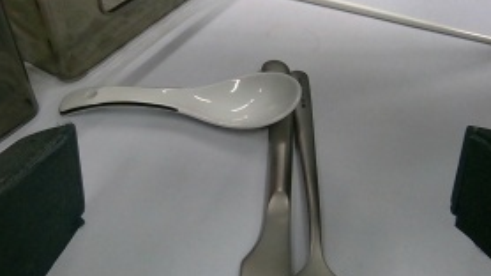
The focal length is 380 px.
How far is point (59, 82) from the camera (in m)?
0.235
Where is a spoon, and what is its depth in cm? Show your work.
Pixel: (248, 101)
Opposite edges: (62, 100), (299, 100)
Span in pixels = 299 − 62 = 237 px
Actual span ≈ 13.5 cm
Distance = focal length × actual span ÷ span in pixels = 380 × 13.5 ÷ 237 = 21.6 cm
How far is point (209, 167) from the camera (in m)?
0.198
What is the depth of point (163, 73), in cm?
24.8
